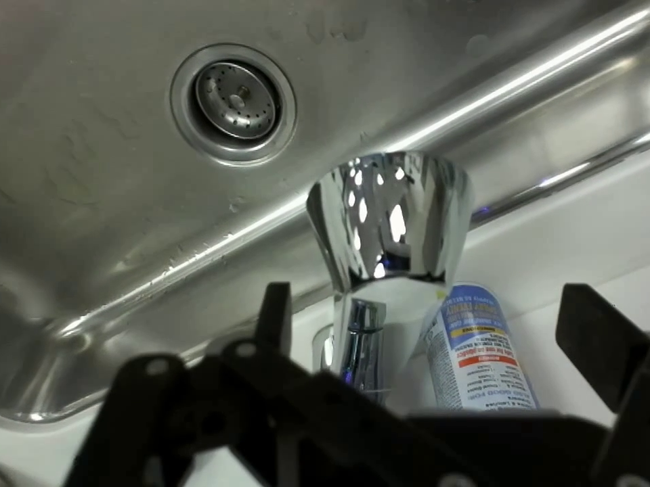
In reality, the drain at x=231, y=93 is 0.113 meters wide.
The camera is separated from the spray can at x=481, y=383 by 0.344 meters.
